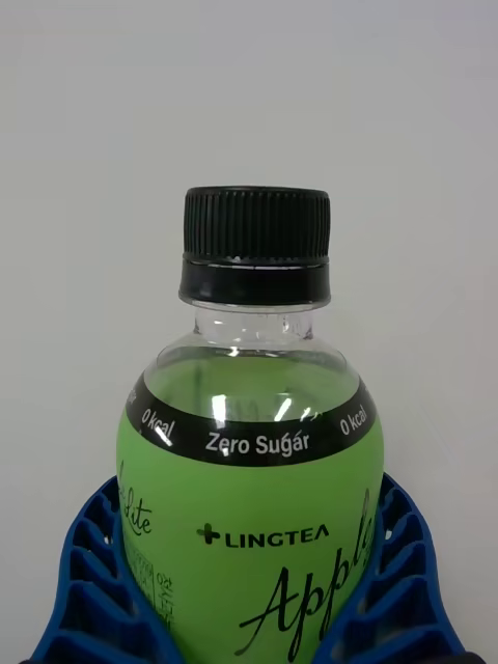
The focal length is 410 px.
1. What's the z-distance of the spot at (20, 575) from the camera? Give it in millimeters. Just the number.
221
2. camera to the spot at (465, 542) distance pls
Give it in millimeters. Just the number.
182
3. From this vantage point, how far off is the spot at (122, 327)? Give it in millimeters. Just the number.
197
